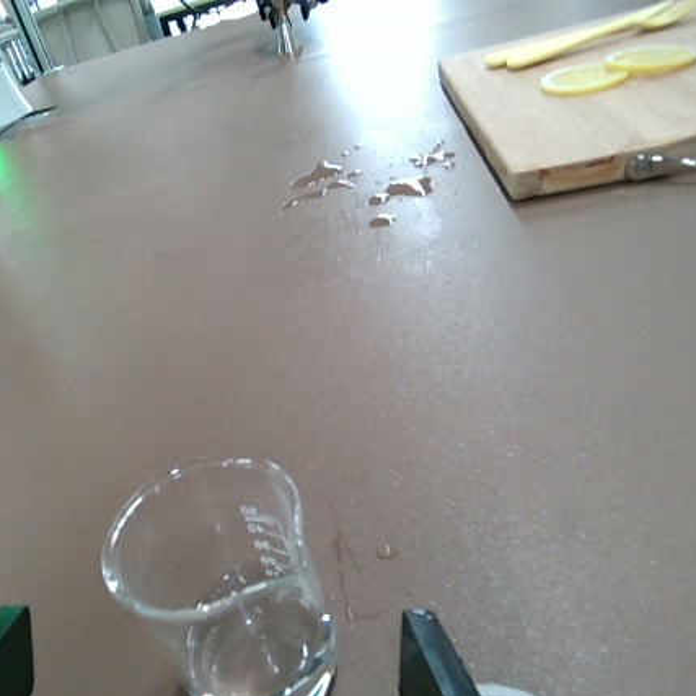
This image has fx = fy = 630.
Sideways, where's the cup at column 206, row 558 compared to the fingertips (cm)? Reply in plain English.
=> The side-to-side move that centers the gripper on the cup at column 206, row 558 is 0.8cm to the left.
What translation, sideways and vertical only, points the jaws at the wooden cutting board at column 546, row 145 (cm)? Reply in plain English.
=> To center the wooden cutting board at column 546, row 145 on the tool axis, the gripper moves 18.5cm to the right and 18.4cm up.
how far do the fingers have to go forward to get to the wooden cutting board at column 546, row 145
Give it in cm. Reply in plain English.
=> The along-axis distance from the fingertips to the wooden cutting board at column 546, row 145 works out to 23.8cm.
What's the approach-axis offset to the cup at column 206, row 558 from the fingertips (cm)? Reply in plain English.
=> Moving straight along its axis, the tool tip reaches the level of the cup at column 206, row 558 after 5.2cm.
